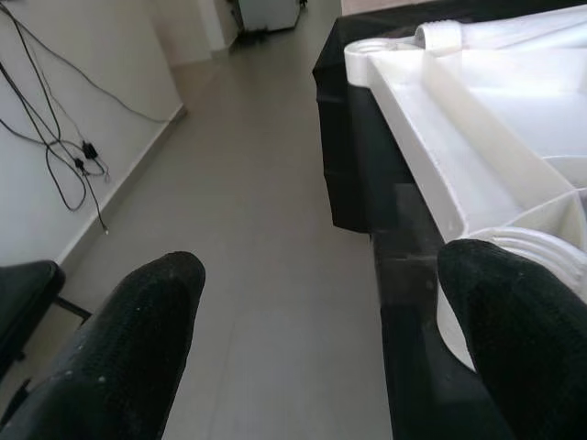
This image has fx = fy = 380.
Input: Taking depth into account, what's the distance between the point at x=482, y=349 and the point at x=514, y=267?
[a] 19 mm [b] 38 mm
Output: a
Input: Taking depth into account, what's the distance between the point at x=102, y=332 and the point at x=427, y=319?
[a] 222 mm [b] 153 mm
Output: b
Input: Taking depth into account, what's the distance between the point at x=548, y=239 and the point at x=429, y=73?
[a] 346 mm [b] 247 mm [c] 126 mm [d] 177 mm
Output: b
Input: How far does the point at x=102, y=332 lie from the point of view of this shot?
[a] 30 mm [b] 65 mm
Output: b
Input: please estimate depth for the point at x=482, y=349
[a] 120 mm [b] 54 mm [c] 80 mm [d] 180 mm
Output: c
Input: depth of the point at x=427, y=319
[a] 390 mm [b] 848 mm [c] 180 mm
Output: c
